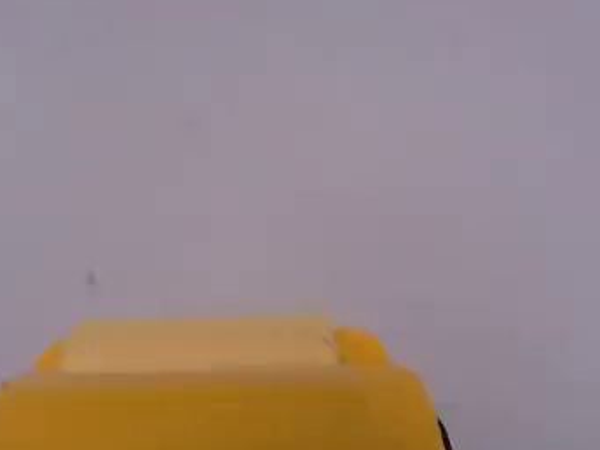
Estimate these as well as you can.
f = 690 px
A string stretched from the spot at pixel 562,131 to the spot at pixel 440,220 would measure 3.2 cm.
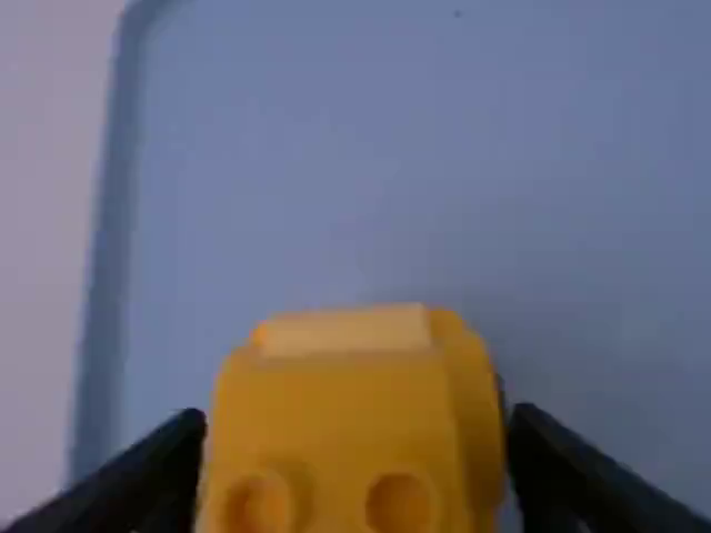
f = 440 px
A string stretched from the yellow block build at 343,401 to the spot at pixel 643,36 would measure 18.3 cm.
